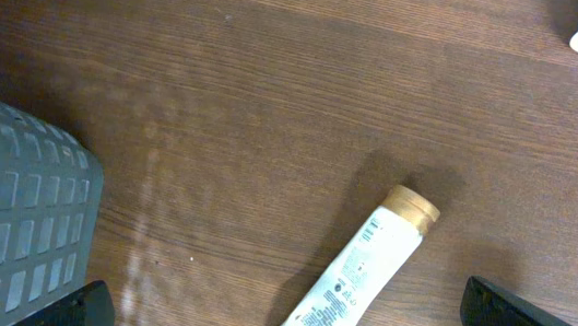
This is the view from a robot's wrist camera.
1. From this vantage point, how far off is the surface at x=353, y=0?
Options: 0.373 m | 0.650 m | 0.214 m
0.373 m
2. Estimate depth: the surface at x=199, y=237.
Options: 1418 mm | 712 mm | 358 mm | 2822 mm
358 mm
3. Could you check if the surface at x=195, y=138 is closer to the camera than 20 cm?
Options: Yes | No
No
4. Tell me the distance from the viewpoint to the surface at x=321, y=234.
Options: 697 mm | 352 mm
352 mm
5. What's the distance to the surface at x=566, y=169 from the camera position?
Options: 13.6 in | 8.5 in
13.6 in
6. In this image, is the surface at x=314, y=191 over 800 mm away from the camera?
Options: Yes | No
No
